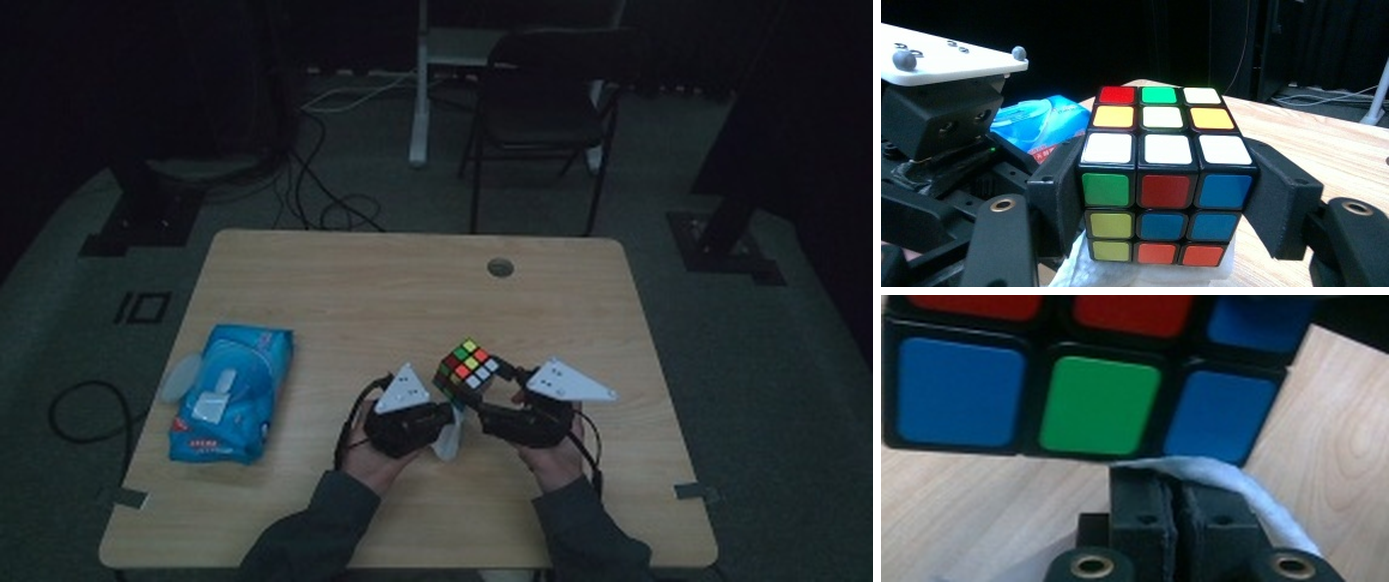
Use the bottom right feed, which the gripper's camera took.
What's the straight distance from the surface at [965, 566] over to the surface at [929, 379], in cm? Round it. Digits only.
15

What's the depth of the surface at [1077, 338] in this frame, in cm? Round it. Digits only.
6

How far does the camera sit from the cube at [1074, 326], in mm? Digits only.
56

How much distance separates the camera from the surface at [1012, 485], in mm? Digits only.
229

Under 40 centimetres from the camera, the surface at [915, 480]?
Yes.

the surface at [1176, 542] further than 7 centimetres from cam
Yes.

